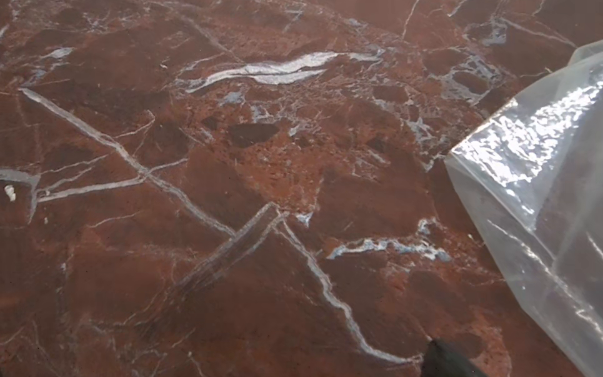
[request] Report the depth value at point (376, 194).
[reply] I'd say 22.1 cm.
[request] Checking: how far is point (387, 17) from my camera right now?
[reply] 29.7 cm from the camera.
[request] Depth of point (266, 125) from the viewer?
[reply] 22.6 cm from the camera.
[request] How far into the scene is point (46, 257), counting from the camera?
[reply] Close to 16.5 cm.
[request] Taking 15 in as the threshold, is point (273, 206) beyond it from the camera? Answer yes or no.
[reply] No.
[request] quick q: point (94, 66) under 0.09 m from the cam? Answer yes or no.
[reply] No.
